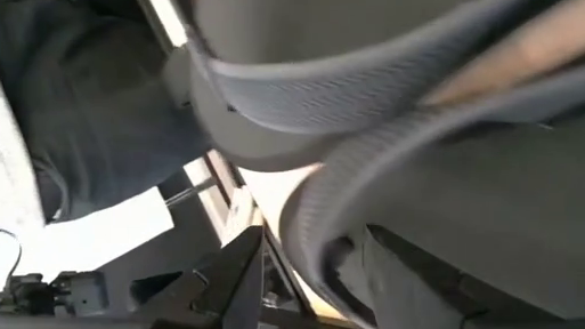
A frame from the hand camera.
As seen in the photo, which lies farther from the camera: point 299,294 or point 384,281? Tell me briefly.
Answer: Point 299,294.
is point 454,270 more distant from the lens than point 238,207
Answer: nope
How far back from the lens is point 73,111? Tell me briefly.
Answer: 0.432 m, roughly.
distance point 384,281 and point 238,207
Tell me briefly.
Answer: Close to 0.183 m.
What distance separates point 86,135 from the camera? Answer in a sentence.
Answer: Its depth is about 0.443 m.
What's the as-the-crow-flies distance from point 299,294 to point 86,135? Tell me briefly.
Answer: About 0.337 m, straight-line.
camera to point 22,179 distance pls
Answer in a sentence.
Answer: Point 22,179 sits about 0.412 m away.
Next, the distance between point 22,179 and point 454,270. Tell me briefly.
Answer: ~0.484 m
